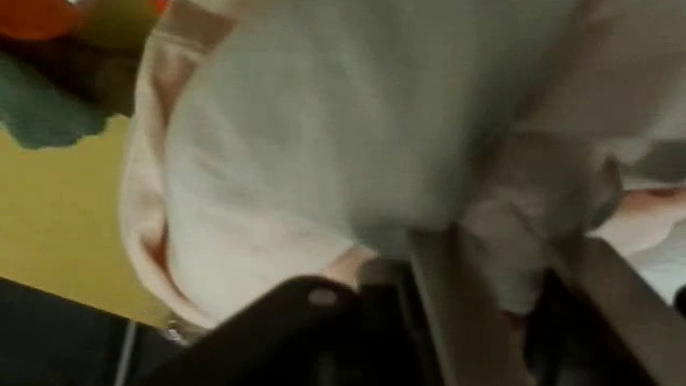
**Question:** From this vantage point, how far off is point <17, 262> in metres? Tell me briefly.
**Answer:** Point <17, 262> appears at a camera distance of 0.713 m.

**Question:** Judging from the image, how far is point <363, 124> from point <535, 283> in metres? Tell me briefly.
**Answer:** Measured in 3D, the distance from point <363, 124> to point <535, 283> is 0.037 m.

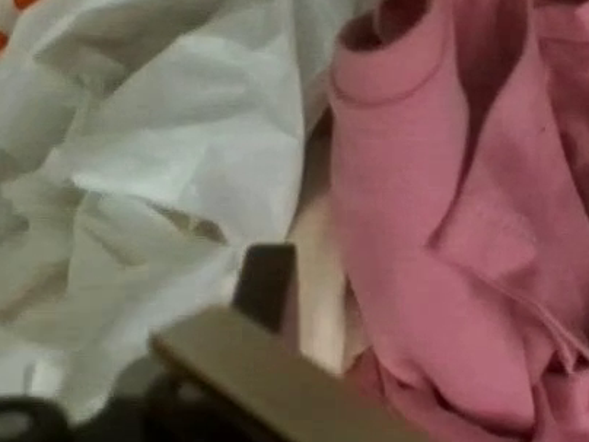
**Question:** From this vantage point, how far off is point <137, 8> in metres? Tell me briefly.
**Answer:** Point <137, 8> appears at a camera distance of 0.266 m.

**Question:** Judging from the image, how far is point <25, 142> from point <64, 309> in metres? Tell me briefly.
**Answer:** Measured in 3D, the distance from point <25, 142> to point <64, 309> is 0.044 m.

